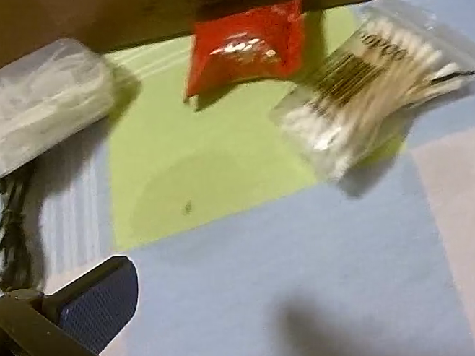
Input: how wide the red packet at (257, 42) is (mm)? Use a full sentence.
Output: For the red packet at (257, 42), the width is 33 mm.
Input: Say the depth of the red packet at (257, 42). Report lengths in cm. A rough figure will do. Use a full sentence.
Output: The red packet at (257, 42) sits 25 cm from the camera.
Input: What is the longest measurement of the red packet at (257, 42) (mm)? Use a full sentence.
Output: The estimated length of the red packet at (257, 42) is 57 mm.
